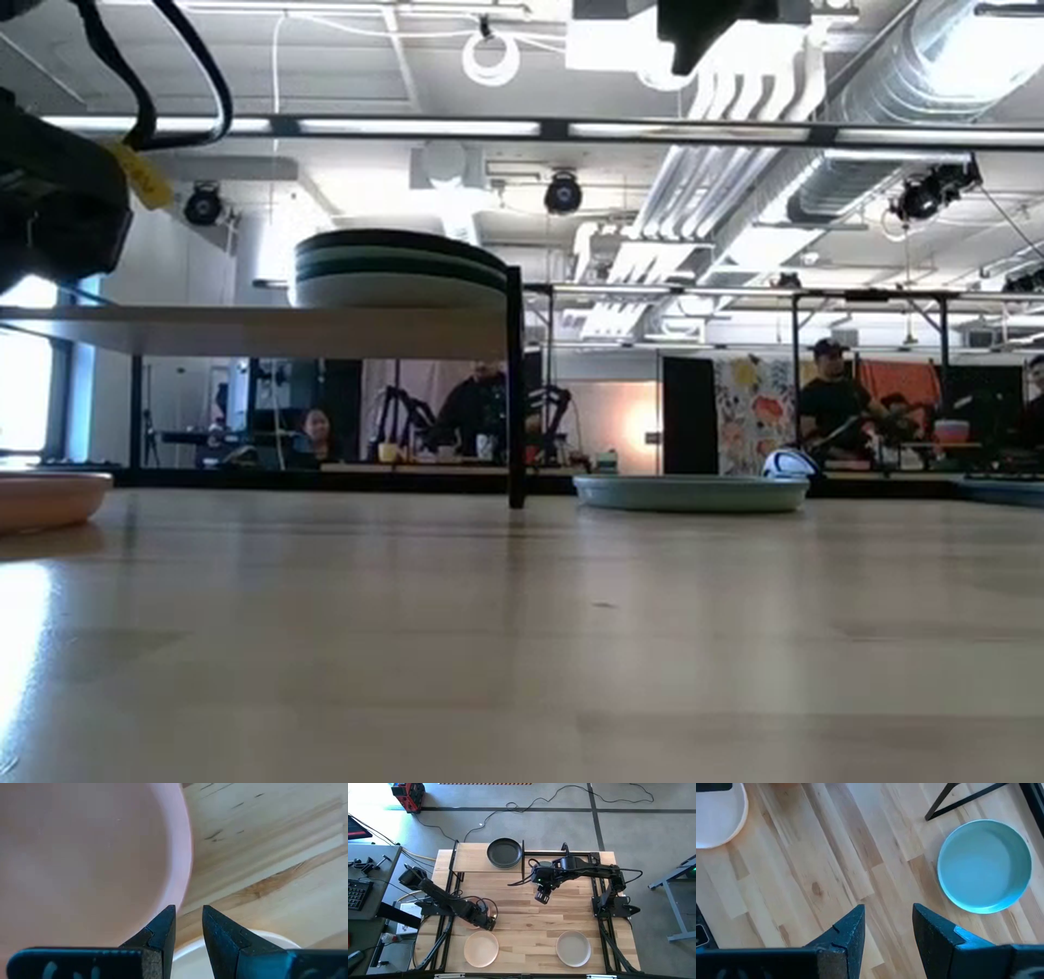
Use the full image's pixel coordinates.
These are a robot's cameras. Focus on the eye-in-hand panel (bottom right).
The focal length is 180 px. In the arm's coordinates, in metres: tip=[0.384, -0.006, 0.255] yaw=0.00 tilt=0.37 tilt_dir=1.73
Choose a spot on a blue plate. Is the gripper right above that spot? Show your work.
Blue plate: pixel (983, 866)
Going straight down, the gripper lands at: (886, 891)
Gap right in the picture ~ 0.204 m
Gap up in the picture ~ 0.052 m
Picture right, in the arm's axes = (cos(yaw), sin(yaw)) = (cos(0.00), sin(0.00)) = (1.000, 0.000)
Picture up, in the arm's axes = (-sin(yaw), cos(yaw)) = (0.000, 1.000)
Move = gap right * picture right + gap up * picture up = 0.204 * (1.000, 0.000) + 0.052 * (0.000, 1.000) = (0.204, 0.052) m
New position = tip + move = (0.384, -0.006) + (0.204, 0.052) = (0.588, 0.046) m
Length of the move = sqrt(0.204**2 + 0.052**2) = 0.211 m
Lined up (within 0.02 m)? 0.211 >= 0.02, so no
